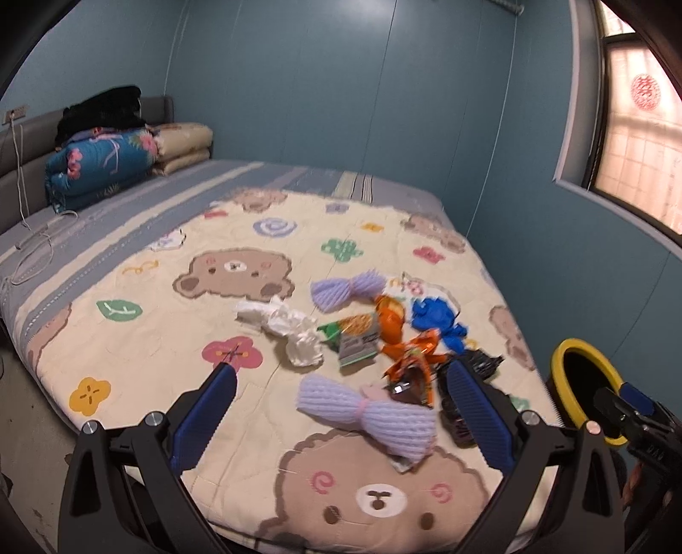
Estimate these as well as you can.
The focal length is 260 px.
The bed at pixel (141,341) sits 28.7 cm from the camera.
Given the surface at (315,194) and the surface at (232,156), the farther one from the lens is the surface at (232,156).
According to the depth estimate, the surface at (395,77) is 126.8 cm from the camera.
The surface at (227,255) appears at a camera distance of 52.3 cm.
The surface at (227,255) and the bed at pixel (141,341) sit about 28.1 cm from each other.
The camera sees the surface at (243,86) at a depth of 141.3 cm.
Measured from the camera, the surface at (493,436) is 6.7 cm away.
